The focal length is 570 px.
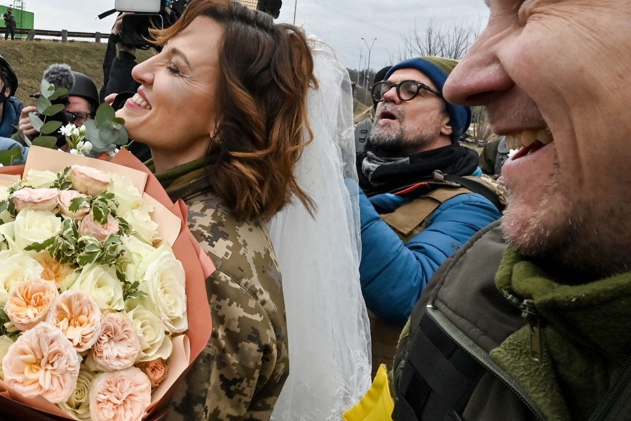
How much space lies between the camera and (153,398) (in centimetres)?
130

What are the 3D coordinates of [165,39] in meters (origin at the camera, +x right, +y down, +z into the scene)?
(-0.65, -0.75, 2.36)

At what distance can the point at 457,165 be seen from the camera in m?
3.49

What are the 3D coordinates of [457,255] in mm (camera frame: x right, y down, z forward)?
(326, 100, 1460)

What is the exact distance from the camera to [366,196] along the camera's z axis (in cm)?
314

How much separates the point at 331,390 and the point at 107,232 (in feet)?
4.79

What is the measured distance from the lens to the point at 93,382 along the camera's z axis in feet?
4.12

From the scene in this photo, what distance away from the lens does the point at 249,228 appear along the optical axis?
1.85 metres

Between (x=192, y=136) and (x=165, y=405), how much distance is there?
1007mm

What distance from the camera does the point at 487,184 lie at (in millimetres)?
3394

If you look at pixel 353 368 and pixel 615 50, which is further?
pixel 353 368

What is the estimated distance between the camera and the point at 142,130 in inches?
80.0

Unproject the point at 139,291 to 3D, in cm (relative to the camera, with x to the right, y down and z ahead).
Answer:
(-42, 19, 131)

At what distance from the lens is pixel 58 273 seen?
4.36 feet

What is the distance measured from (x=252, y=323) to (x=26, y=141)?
1684 mm

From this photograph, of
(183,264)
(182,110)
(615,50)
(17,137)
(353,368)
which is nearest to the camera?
(615,50)

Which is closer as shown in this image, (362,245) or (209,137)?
(209,137)

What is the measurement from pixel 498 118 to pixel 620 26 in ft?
0.77

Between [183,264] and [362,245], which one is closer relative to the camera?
[183,264]

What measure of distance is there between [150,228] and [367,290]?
5.02 ft

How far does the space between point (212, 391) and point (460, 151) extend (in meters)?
2.40

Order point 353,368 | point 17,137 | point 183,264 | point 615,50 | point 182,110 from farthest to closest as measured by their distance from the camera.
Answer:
point 17,137 > point 353,368 > point 182,110 > point 183,264 > point 615,50

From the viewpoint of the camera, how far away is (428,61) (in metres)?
3.65
